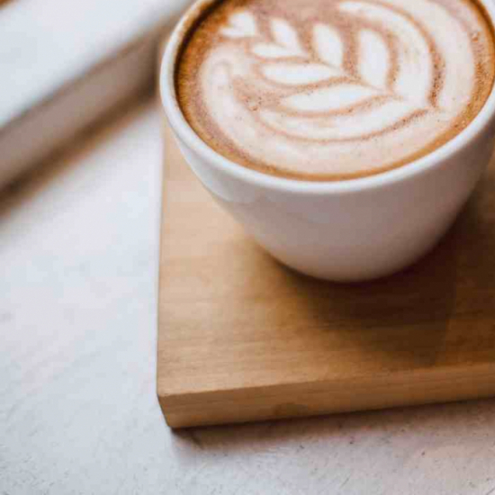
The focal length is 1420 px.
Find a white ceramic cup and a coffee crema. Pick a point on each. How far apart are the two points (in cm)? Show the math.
White ceramic cup: pixel (387, 196), depth ≈ 33.8 cm
Coffee crema: pixel (337, 66), depth ≈ 37.0 cm
Offset in the image plane ≈ 3.5 cm
Depth offset = 37.0 − 33.8 = 3.2 cm
Distance = √(offset in the image plane² + depth offset²) = √(3.5² + 3.2²) = 4.7 cm
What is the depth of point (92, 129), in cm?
45.5
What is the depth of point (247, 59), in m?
0.37
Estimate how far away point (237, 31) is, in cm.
38.2
